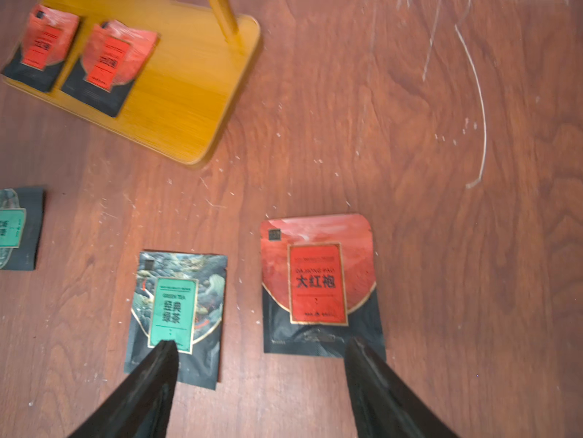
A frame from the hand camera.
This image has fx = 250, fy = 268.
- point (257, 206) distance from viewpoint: 196 millimetres
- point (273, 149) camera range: 201 millimetres
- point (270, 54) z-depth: 214 millimetres
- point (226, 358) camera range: 182 millimetres
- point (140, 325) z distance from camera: 189 millimetres
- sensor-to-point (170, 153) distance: 202 millimetres
